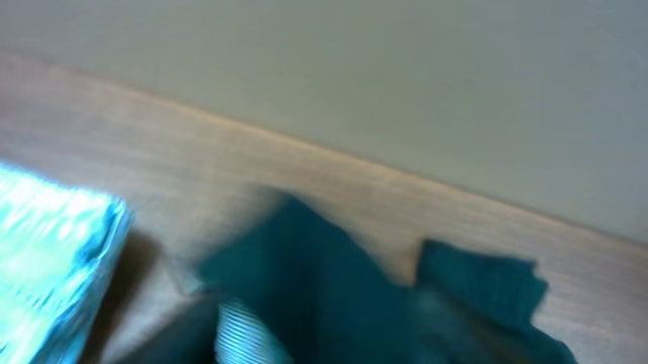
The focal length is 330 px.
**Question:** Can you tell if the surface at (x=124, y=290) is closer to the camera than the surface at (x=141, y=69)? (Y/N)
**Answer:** Y

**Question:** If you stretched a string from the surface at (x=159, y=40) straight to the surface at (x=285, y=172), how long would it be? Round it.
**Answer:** In the real scene, the surface at (x=159, y=40) and the surface at (x=285, y=172) are separated by 0.20 m, point to point.

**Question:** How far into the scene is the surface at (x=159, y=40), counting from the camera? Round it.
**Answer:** The surface at (x=159, y=40) lies at roughly 0.35 m from the camera.

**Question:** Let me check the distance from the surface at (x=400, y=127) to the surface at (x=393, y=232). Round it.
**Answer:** From the surface at (x=400, y=127) to the surface at (x=393, y=232) it is 0.13 m.

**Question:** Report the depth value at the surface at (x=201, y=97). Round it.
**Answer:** In camera coordinates, the surface at (x=201, y=97) has a depth of 0.40 m.

